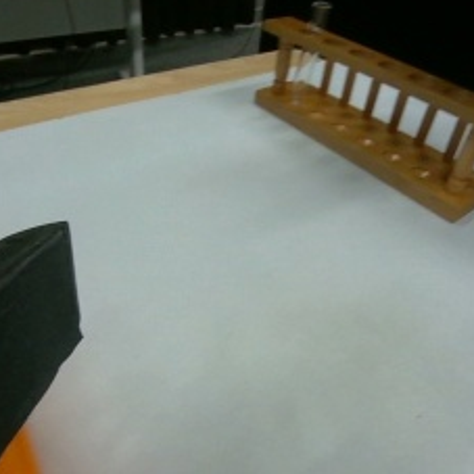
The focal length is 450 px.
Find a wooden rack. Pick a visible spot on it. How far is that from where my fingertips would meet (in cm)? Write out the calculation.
Where the fingertips would meet: at (294, 250), depth ≈ 11.2 cm
Wooden rack: at (435, 176), depth ≈ 37.7 cm
Ahead = object depth − fingertip depth = 37.7 − 11.2 = 26.5 cm
Right of the fingertips ≈ 14.3 cm
Down from the fingertips ≈ -4.6 cm
Distance = √(ahead² + right² + down²) = √(26.5² + 14.3² + (-4.6)²) = 30.5 cm
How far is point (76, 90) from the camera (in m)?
0.505
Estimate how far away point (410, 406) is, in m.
0.229
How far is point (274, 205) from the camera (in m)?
0.347
